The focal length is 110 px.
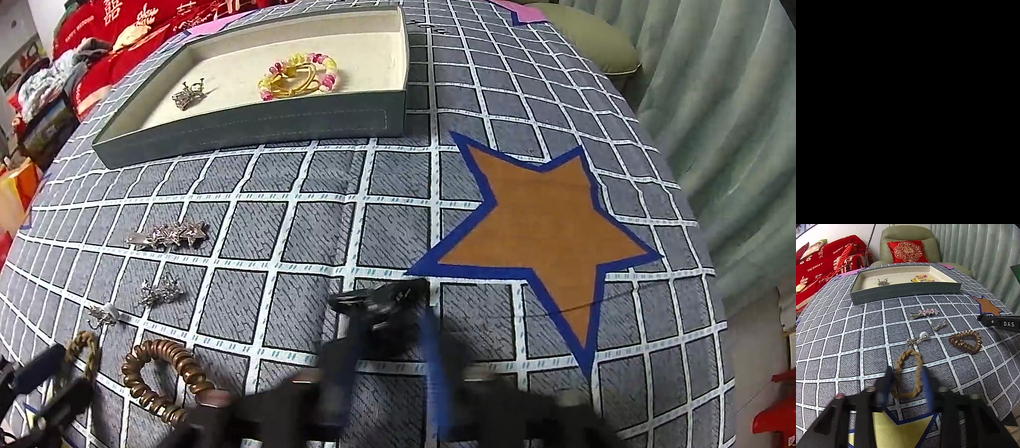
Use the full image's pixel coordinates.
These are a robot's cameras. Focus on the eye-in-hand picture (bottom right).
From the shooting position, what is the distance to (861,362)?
134 mm

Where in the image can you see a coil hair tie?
[965,341]

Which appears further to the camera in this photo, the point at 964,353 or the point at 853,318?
the point at 853,318

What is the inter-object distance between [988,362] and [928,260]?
1.348 m

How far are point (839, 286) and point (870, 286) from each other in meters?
0.175

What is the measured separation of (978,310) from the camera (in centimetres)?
22.6

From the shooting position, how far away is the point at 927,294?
0.833 ft

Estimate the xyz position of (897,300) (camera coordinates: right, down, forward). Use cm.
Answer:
(-2.4, -8.2, 23.3)

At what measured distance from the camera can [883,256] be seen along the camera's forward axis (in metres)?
1.002

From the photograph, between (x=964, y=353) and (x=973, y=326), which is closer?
(x=964, y=353)

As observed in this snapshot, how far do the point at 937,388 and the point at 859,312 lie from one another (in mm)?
201

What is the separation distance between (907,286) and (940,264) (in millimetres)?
549

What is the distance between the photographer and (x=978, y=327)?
7.24 inches

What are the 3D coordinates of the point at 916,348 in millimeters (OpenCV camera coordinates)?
(12, 17, 151)

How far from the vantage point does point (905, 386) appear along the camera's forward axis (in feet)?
0.378

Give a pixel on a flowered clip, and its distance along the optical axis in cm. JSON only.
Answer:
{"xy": [924, 314], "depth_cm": 19.4}

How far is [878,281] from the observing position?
307 mm

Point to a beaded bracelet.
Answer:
[922,278]

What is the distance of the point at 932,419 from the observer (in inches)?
3.50

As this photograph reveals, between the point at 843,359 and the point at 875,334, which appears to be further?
the point at 875,334
